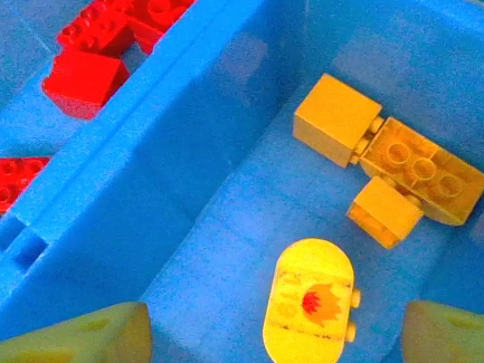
[request] Estimate the yellow brick at (333, 118)'s real width, not how big it looks in the image.
Options: 2.7 centimetres | 3.9 centimetres
[reply] 3.9 centimetres
[request] what is distance of the yellow brick at (333, 118) to the camera
Options: 24.1 centimetres | 13.0 centimetres | 7.0 centimetres
[reply] 24.1 centimetres
[request] How far into the scene is the red lego at (83, 82), counting from the camera?
Options: 50.1 centimetres | 25.4 centimetres
[reply] 25.4 centimetres
